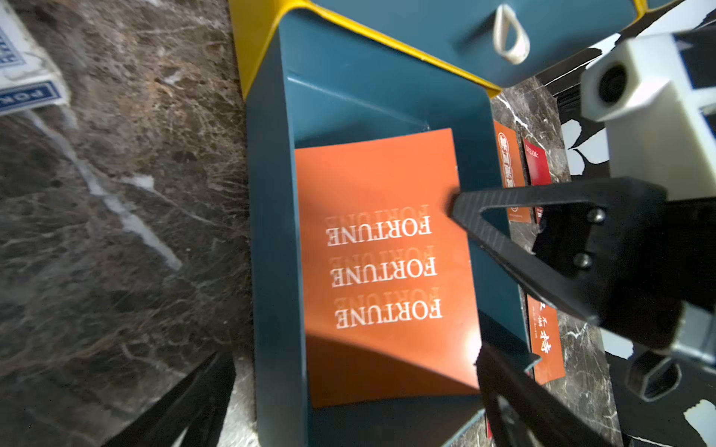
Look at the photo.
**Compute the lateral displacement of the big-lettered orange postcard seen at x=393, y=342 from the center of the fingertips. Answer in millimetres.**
21 right

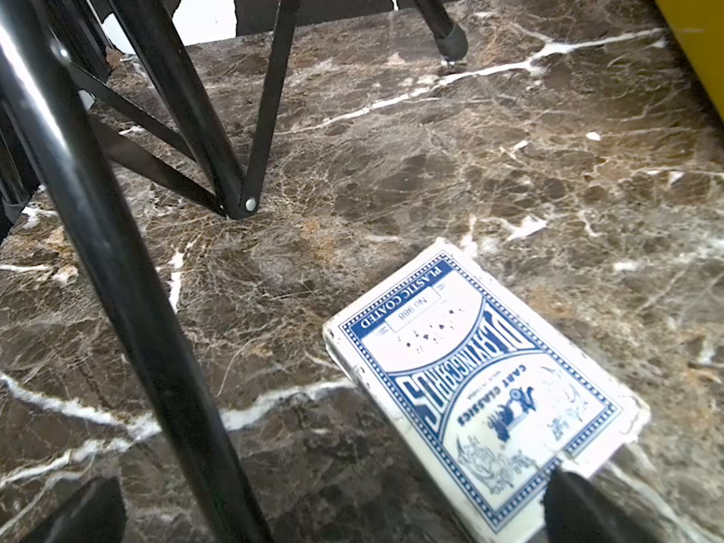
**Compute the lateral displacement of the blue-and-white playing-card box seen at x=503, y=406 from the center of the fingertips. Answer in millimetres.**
57 right

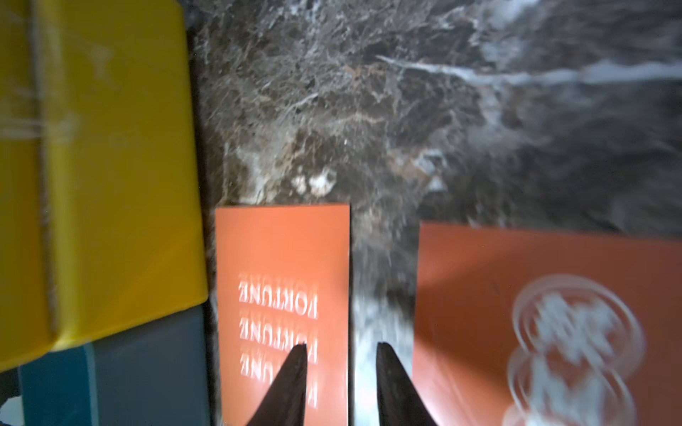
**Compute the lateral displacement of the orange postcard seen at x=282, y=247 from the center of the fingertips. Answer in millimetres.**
33 left

